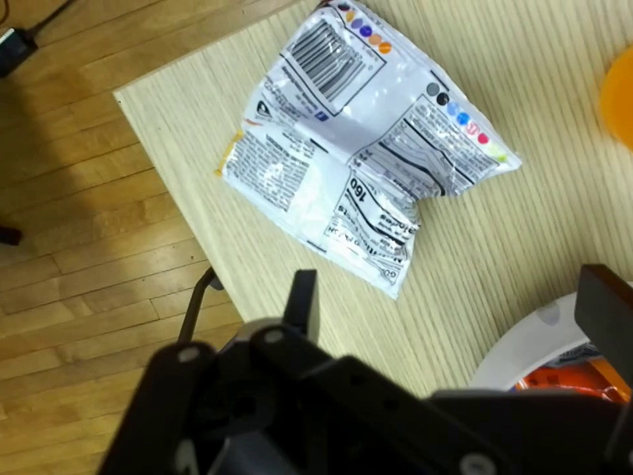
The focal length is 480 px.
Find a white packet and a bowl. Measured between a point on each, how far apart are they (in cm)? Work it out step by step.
White packet: pixel (353, 141), depth ~ 21.7 cm
Bowl: pixel (535, 336), depth ~ 22.5 cm
Gap in the image plane ~ 12.3 cm
Depth gap = 22.5 - 21.7 = 0.8 cm
Total distance = sqrt(gap in the image plane**2 + depth gap**2) = sqrt(12.3**2 + 0.8**2) = 12.3 cm
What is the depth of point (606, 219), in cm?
26.9
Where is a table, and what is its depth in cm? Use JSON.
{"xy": [532, 218], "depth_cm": 27.2}
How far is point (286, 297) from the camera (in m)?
0.30
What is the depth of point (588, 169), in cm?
26.0
